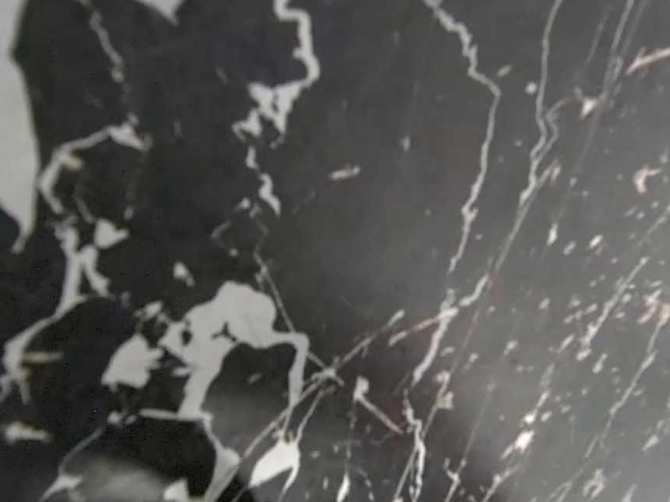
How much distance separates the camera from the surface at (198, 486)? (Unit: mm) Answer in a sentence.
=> The surface at (198, 486) lies at roughly 84 millimeters from the camera.
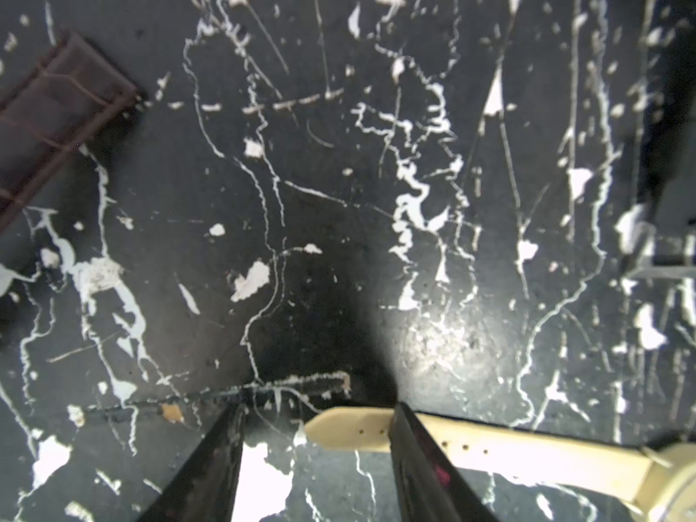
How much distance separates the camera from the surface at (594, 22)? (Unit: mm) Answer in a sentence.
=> The surface at (594, 22) lies at roughly 76 millimeters from the camera.
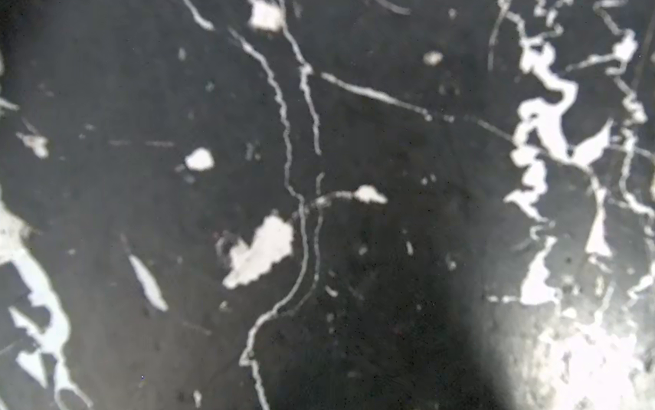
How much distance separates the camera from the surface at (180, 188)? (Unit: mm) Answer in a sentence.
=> The surface at (180, 188) lies at roughly 89 millimeters from the camera.
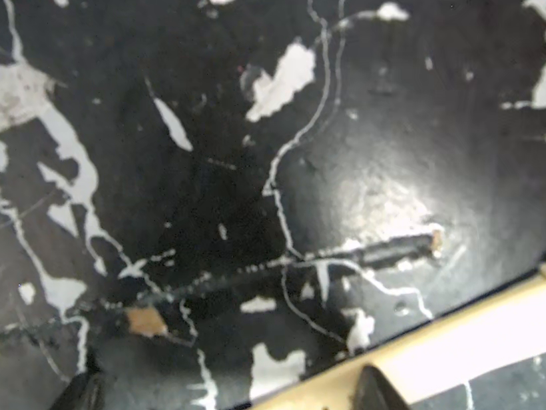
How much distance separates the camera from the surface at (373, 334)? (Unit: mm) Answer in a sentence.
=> The surface at (373, 334) lies at roughly 99 millimeters from the camera.
